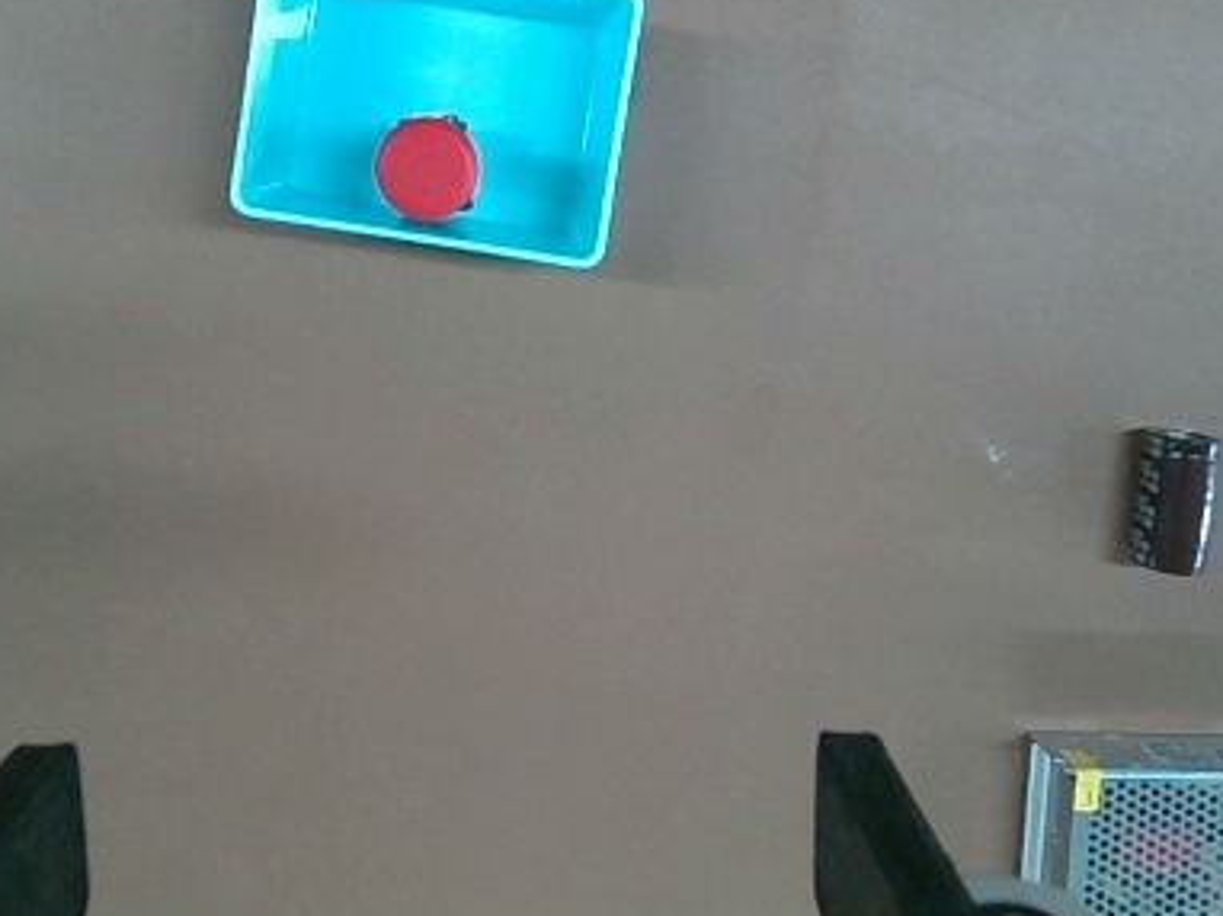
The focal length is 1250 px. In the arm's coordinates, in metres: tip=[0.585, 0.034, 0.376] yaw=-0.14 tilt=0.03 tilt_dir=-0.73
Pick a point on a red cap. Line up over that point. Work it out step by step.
Red cap: at (430, 168)
Spot straight below the gripper: (492, 350)
Offset right in the image ≈ -0.019 m
Offset up in the image ≈ 0.079 m
Image right, in the arm's axes = (cos(yaw), sin(yaw)) = (cos(-0.14), sin(-0.14)) = (0.990, -0.140)
Image up, in the arm's axes = (-sin(yaw), cos(yaw)) = (0.140, 0.990)
Move = offset right * image right + offset up * image up = -0.019 * (0.990, -0.140) + 0.079 * (0.140, 0.990) = (-0.008, 0.081) m
Goal = tip + move = (0.585, 0.034) + (-0.008, 0.081) = (0.577, 0.115) m
Length of the move = sqrt((-0.008)^2 + 0.081^2) = 0.081 m
Lined up already (within 0.02 m)? 0.081 >= 0.02, so no
